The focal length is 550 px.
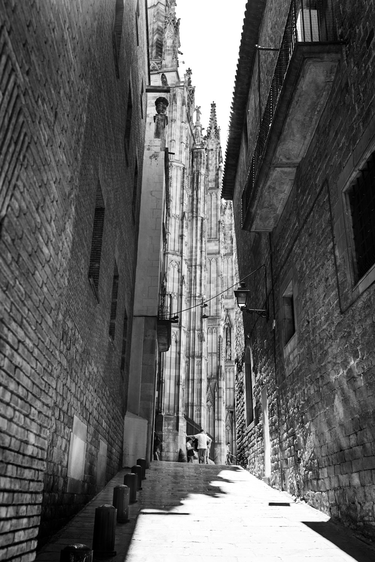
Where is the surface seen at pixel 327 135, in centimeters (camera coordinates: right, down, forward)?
(210, -218, 824)

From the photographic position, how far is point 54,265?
4680 millimetres

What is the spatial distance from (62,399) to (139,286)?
10798 millimetres

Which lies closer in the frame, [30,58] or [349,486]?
[30,58]

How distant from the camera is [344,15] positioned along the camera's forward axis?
7.49 meters

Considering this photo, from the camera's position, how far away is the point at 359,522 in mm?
6543

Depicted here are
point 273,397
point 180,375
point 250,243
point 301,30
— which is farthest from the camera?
point 180,375

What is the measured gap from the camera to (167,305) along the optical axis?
24156 mm

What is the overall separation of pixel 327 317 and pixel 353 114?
280 centimetres

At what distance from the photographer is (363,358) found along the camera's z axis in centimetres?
639

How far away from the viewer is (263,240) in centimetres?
1364

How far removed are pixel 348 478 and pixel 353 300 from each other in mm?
2283

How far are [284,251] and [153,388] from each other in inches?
291

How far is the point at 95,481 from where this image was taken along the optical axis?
913 cm

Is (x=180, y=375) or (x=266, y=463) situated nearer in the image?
(x=266, y=463)

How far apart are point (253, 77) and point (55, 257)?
37.8 ft

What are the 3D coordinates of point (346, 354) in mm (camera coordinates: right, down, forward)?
(2035, 940, 7016)

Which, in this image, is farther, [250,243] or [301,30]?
[250,243]

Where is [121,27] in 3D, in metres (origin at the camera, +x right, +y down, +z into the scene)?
(-1.20, -4.62, 10.01)

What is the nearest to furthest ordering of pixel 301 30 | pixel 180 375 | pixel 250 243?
1. pixel 301 30
2. pixel 250 243
3. pixel 180 375

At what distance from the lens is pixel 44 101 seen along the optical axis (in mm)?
4102

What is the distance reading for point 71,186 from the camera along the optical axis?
511 centimetres

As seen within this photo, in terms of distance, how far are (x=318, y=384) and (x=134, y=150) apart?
29.0 feet
